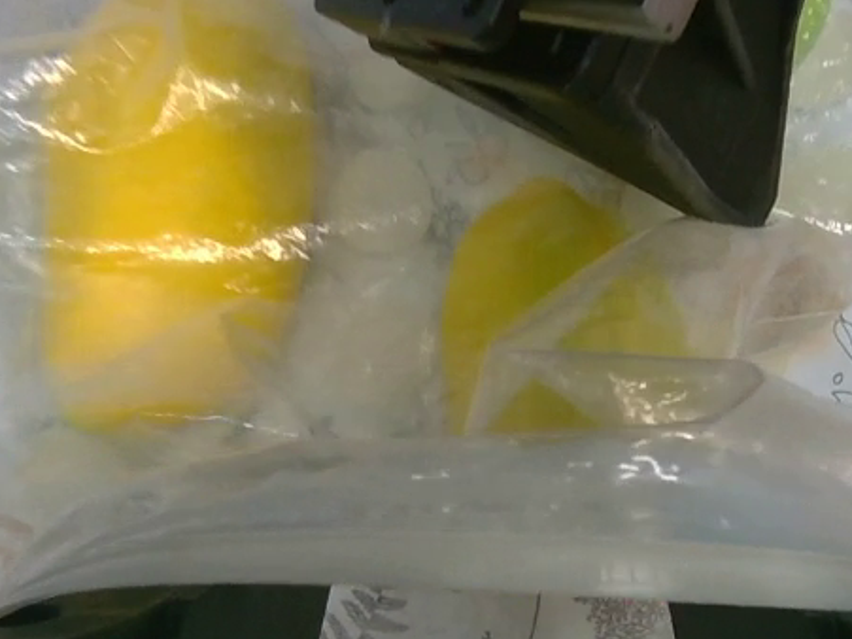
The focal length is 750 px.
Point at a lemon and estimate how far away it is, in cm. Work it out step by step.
Pixel: (176, 123)
Endpoints: (43, 197), (310, 200)
Apparent span = √((310 − 43)² + (200 − 197)²) = 267 px
Real span ≈ 7.9 cm
Depth = focal length × real span ÷ apparent span = 750 × 7.9 ÷ 267 = 22.2 cm
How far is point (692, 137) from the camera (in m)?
0.123
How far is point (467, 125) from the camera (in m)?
0.217
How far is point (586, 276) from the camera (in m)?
0.177
